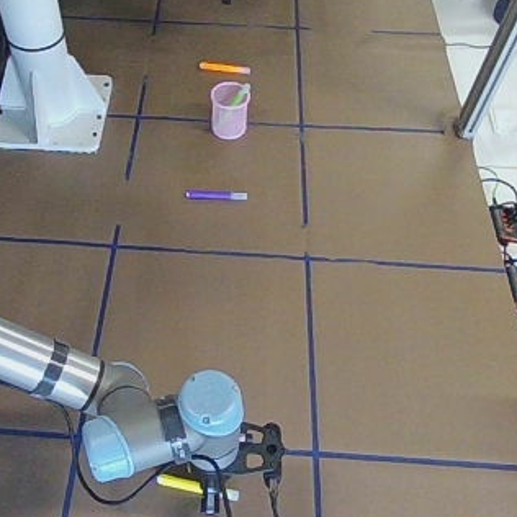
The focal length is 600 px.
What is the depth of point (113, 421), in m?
0.713
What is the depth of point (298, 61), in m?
1.610
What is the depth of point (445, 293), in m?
1.190
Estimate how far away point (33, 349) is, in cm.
78.6
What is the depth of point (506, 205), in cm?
139.8
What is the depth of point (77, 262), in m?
1.228
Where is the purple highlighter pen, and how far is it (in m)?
(205, 195), 1.331 m
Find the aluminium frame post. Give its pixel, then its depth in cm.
(511, 46), 123.2 cm
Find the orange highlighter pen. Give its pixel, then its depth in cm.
(211, 66), 158.7 cm
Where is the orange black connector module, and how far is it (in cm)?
(506, 218), 138.5 cm
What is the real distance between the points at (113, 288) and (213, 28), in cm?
89.7
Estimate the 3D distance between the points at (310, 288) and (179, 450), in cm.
56.8
